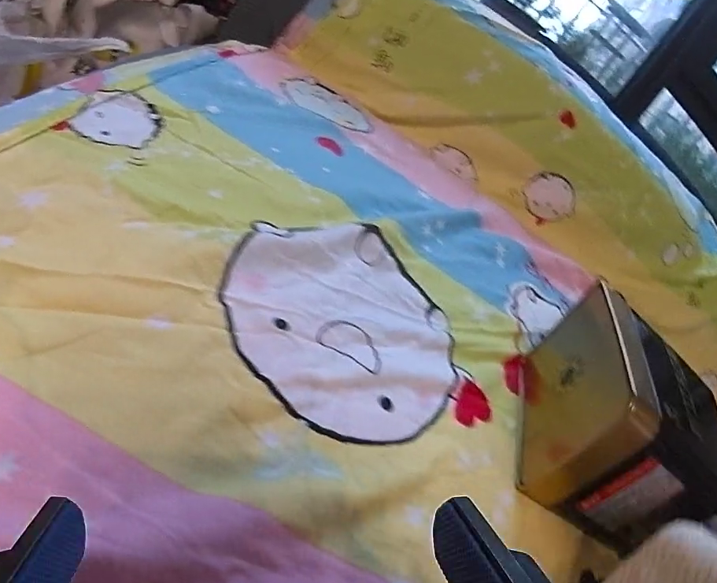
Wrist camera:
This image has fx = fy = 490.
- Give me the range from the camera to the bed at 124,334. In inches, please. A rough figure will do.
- 7 in
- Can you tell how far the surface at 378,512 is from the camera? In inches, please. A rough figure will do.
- 7 in
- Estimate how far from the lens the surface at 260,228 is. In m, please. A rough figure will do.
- 0.27 m
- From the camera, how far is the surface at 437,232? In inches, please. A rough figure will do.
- 15 in
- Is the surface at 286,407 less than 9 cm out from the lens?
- No
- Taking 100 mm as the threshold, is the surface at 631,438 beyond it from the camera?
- Yes
